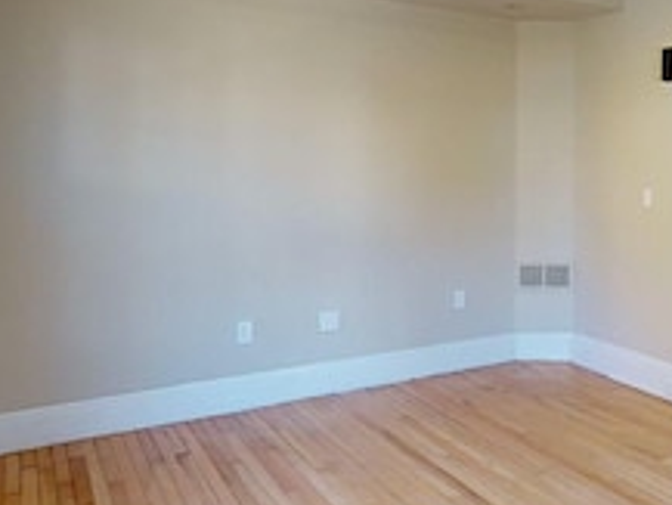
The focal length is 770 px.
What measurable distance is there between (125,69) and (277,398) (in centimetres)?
194

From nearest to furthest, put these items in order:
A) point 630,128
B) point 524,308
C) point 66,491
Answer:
point 66,491
point 630,128
point 524,308

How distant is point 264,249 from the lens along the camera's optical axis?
464cm

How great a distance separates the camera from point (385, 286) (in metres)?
4.94

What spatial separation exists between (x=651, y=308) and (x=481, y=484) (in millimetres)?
1708

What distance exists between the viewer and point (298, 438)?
13.7 feet

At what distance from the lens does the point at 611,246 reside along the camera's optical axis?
471 cm

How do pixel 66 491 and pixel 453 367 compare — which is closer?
pixel 66 491

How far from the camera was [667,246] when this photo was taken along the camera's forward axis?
4.23m

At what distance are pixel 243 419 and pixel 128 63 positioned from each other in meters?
1.93

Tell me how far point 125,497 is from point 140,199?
1.46 meters

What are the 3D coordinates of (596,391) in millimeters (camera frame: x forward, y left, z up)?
(4485, -1563, -843)

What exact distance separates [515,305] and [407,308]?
2.67 feet

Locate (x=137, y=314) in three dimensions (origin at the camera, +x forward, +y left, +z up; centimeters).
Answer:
(445, 91, -28)

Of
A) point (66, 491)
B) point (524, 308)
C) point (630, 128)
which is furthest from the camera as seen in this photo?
point (524, 308)

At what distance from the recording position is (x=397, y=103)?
4802 millimetres

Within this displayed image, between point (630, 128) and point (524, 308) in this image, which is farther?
point (524, 308)

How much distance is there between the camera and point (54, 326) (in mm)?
4338

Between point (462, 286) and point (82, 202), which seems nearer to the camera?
point (82, 202)

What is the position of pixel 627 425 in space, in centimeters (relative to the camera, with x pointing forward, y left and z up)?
(390, -153, -92)

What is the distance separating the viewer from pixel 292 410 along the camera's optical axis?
181 inches

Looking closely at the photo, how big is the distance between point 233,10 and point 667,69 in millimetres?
2443

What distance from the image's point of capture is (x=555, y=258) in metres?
5.16
